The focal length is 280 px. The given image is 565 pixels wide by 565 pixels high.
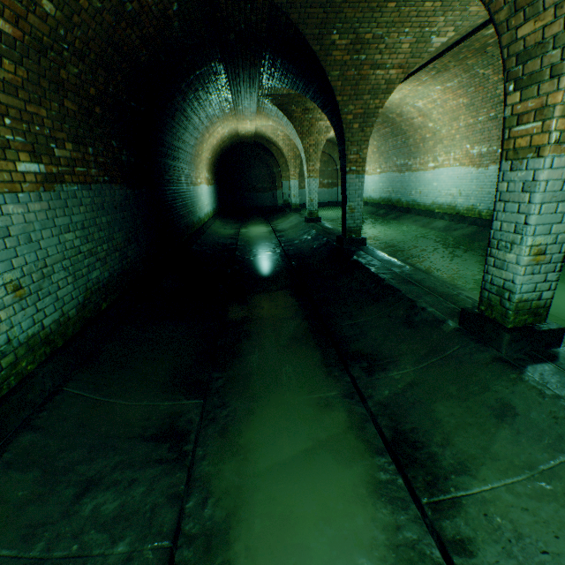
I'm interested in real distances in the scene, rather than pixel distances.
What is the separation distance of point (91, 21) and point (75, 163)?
1.57 metres

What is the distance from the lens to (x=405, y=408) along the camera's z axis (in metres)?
2.67

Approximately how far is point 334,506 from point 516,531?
43.2 inches

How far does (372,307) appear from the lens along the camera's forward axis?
4.53m

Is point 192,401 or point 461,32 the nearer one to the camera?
point 192,401

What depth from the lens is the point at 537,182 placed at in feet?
7.80

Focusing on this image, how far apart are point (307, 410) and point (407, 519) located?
1184 mm

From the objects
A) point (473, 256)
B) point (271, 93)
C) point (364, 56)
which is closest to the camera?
point (364, 56)

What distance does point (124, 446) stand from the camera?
2.42 m

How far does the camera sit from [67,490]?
2.02m

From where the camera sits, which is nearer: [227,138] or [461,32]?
[461,32]

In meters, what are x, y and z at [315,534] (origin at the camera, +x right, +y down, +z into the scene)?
(0.22, 1.68, 1.88)

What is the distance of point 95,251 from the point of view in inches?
152

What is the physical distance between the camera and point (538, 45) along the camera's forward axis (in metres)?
2.19

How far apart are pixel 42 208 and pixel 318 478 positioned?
367cm

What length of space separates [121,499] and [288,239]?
9465 millimetres

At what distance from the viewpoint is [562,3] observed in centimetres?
197

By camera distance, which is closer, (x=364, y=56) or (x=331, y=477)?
(x=331, y=477)

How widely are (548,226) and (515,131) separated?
90 centimetres

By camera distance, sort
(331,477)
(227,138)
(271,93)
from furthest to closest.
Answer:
1. (227,138)
2. (271,93)
3. (331,477)

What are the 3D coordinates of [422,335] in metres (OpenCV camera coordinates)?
(1.74, 0.66, 3.51)

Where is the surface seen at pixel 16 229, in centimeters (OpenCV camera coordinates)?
(-243, -49, 258)

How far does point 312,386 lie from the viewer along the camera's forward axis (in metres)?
3.24
